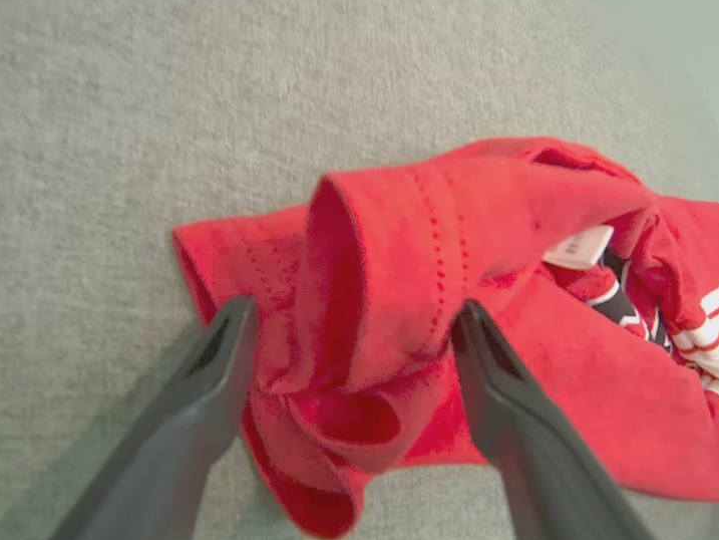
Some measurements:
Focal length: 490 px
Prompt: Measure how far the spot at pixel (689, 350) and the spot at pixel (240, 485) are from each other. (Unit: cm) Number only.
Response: 23.6

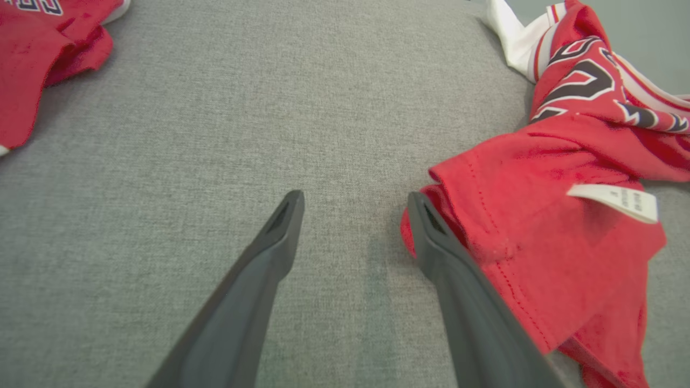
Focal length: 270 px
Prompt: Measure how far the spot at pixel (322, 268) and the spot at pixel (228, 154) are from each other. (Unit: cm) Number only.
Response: 7.7

